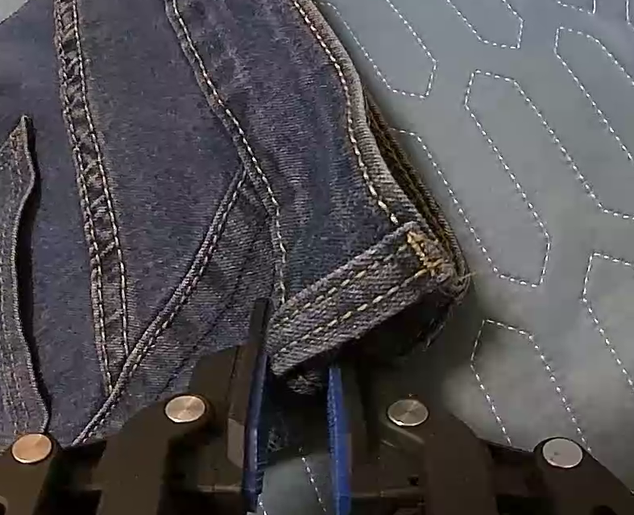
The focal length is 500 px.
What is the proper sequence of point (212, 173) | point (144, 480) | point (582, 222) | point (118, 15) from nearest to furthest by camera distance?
1. point (144, 480)
2. point (582, 222)
3. point (212, 173)
4. point (118, 15)

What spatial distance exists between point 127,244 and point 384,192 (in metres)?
0.087

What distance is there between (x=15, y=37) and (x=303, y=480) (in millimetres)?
237

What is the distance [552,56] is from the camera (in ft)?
0.450

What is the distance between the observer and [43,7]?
0.198 m

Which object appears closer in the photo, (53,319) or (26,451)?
(26,451)

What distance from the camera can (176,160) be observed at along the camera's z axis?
0.503ft

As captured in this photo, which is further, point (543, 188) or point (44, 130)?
point (44, 130)

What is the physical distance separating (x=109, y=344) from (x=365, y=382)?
91 millimetres

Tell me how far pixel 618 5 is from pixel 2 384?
26.0 cm

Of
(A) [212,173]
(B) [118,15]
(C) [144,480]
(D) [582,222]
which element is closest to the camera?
(C) [144,480]

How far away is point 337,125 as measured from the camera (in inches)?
5.01

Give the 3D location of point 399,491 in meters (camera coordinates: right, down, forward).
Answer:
(0.012, 0.035, 0.069)

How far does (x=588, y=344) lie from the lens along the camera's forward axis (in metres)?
0.115

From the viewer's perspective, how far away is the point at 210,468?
7.2cm

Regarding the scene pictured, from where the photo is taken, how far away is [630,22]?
13.0 centimetres

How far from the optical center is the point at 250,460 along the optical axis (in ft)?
0.243

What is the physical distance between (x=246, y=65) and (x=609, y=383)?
0.143 meters

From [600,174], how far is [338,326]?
8.6 centimetres

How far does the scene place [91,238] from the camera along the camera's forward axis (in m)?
0.158

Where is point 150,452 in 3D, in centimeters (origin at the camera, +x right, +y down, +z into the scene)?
(-2.5, 3.1, 7.1)

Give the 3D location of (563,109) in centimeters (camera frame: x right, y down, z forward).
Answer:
(7.4, -4.2, 13.2)

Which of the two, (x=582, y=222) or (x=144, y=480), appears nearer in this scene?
(x=144, y=480)
